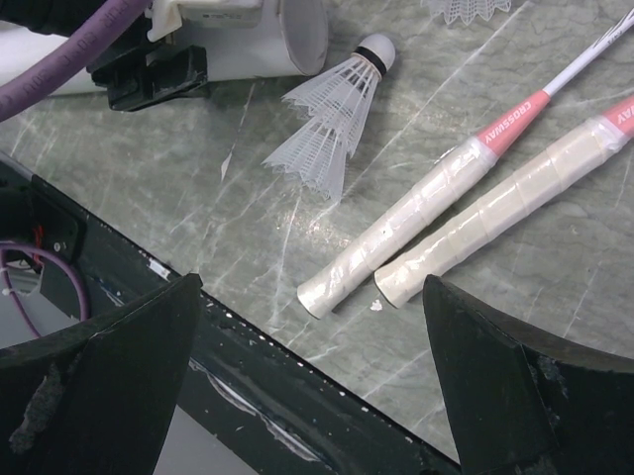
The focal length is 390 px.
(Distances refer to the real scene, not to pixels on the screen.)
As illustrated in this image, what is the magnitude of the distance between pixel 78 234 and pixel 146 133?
0.475ft

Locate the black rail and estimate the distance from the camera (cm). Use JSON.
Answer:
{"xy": [298, 397], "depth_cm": 32.2}

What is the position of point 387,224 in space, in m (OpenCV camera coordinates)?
(0.043, -0.008, 0.262)

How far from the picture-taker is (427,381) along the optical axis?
0.277m

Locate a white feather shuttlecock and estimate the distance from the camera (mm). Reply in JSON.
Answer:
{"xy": [332, 110], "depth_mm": 281}

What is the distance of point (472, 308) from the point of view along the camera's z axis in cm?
10.5

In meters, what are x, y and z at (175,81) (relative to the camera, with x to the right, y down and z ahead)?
(-0.093, -0.096, 0.241)

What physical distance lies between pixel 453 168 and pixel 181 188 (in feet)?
0.819

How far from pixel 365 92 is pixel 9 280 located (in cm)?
51.5

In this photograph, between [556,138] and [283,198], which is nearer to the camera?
[556,138]

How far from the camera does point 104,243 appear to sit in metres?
0.419

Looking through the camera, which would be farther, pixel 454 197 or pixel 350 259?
pixel 350 259

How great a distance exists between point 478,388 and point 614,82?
22.0 cm

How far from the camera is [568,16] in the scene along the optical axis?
0.229 meters

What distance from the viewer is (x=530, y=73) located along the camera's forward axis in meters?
0.239

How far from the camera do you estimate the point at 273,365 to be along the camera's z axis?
332mm

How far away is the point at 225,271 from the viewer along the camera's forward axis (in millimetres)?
351

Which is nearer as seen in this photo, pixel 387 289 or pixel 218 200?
pixel 387 289

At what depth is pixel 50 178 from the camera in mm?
458
